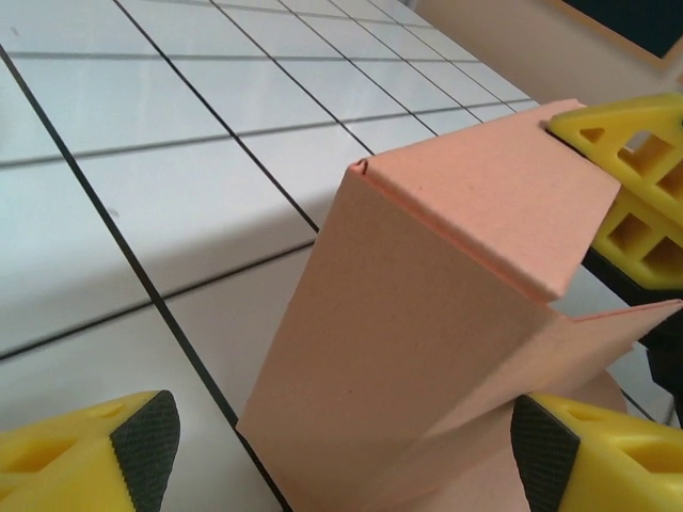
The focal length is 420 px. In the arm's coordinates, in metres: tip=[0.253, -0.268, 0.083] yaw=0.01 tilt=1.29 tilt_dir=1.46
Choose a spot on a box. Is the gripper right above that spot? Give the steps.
Box: pixel (427, 309)
Going straight down, the gripper lands at: (345, 412)
Offset right in the image ≈ 0.002 m
Offset up in the image ≈ 0.005 m
Image right, in the arm's axes = (cos(yaw), sin(yaw)) = (cos(0.01), sin(0.01)) = (1.000, 0.010)
Image up, in the arm's axes = (-sin(yaw), cos(yaw)) = (-0.010, 1.000)
Move = offset right * image right + offset up * image up = 0.002 * (1.000, 0.010) + 0.005 * (-0.010, 1.000) = (0.002, 0.005) m
Target = tip + move = (0.253, -0.268) + (0.002, 0.005) = (0.255, -0.263) m
Length of the move = sqrt(0.002^2 + 0.005^2) = 0.005 m
Lined up (within 0.02 m)? 0.005 < 0.02, so yes
